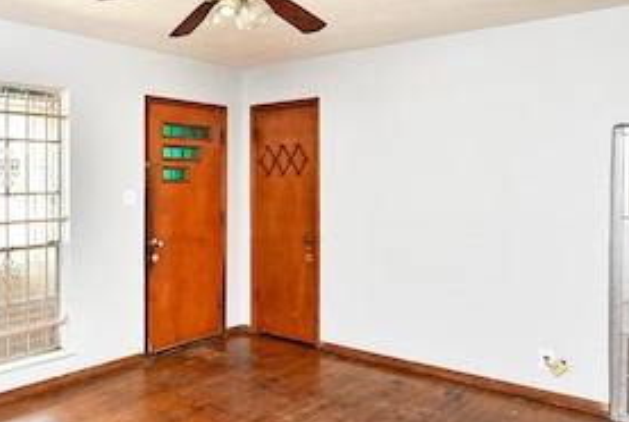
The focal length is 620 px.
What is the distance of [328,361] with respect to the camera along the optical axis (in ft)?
16.9

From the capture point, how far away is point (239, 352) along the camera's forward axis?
522 centimetres

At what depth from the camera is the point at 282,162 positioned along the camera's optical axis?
5.64 meters

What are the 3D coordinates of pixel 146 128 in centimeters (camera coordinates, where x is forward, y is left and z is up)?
(476, 134, 66)

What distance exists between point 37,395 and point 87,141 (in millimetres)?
1800

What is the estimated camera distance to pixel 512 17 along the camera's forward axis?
14.3 ft

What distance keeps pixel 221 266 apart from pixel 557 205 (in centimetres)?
265

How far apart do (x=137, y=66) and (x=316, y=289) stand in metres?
2.38

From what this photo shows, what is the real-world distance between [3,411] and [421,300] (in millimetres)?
3078

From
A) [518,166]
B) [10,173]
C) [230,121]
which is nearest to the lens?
[10,173]

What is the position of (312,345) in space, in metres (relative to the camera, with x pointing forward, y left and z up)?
(5.50, 0.07, -1.14)

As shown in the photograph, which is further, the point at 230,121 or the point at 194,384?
the point at 230,121

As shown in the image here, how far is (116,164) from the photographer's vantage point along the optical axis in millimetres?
4516

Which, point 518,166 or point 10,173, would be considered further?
point 518,166

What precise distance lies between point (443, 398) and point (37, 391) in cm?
271

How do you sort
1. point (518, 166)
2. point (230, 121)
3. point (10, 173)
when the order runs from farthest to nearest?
point (230, 121) > point (518, 166) > point (10, 173)

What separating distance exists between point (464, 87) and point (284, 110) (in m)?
1.53

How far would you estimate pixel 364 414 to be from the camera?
4.10m

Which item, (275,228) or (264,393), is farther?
(275,228)

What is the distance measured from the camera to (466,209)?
15.9 feet

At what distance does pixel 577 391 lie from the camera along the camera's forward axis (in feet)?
14.8

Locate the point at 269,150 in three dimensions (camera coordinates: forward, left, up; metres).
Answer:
(5.72, 0.45, 0.55)

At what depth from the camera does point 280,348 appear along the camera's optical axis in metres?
5.43
